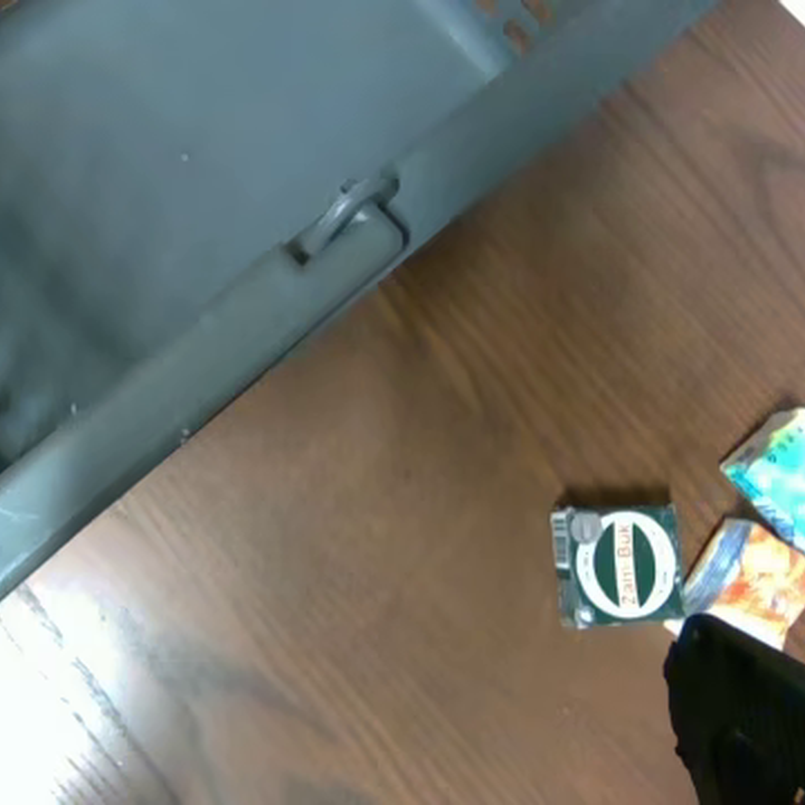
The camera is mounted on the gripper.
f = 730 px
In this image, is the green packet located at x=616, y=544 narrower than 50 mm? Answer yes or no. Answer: no
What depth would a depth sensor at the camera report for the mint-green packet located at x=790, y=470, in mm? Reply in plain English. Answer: I'd estimate 392 mm.
